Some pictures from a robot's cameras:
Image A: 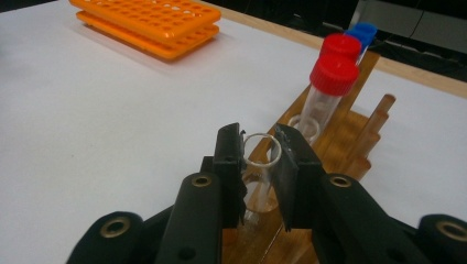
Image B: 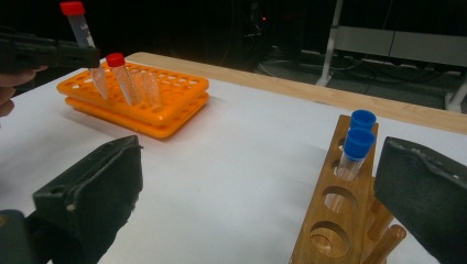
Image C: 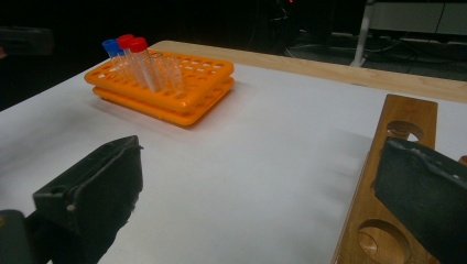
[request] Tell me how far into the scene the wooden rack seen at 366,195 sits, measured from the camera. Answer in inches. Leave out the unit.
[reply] 5
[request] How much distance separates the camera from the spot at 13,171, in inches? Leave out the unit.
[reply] 12
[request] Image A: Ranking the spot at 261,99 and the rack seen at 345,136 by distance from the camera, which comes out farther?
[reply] spot at 261,99
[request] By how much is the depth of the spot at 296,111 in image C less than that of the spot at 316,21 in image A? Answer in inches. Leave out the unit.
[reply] 51
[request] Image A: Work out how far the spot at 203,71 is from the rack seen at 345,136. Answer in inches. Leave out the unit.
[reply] 8
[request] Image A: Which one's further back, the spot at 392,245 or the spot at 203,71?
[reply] spot at 203,71
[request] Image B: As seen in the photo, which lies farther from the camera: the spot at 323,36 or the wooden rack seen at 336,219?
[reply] spot at 323,36
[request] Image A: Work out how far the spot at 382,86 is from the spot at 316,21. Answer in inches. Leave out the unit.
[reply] 59
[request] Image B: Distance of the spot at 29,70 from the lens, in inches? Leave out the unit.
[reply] 10
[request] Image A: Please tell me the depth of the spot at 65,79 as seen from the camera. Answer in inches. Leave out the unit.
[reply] 12
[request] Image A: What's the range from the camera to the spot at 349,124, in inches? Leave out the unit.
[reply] 10
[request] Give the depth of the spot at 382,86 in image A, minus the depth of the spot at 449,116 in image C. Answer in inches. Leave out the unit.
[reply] 2
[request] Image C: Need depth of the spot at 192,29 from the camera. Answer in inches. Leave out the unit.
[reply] 65
